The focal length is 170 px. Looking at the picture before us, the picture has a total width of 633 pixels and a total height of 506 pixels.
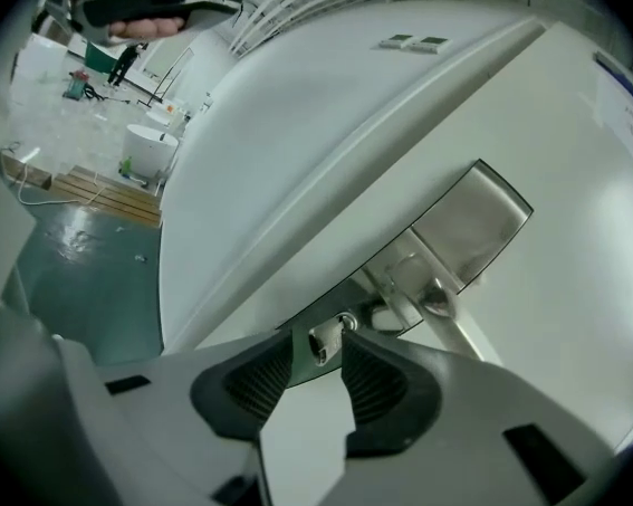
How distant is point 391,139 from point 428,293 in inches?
7.32

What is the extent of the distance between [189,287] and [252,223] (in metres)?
0.321

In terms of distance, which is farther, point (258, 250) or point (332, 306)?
point (258, 250)

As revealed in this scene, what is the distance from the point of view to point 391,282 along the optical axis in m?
0.135

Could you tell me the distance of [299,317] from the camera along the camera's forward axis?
172mm

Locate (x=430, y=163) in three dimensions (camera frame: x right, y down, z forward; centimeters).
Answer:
(11.1, -8.6, 13.4)

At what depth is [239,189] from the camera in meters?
0.377

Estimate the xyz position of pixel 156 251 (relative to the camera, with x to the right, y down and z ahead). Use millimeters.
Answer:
(-1010, 0, 821)

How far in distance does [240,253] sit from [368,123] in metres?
0.296

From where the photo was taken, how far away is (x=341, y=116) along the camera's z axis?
0.255 m

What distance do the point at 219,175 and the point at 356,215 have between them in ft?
1.749

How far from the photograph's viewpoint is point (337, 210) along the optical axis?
198mm

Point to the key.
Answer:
(319, 343)

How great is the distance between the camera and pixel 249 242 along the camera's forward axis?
27.4cm

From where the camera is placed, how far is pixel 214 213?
0.425 m

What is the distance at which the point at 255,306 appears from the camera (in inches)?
8.13

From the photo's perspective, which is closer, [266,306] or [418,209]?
[418,209]

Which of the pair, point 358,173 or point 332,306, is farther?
point 358,173
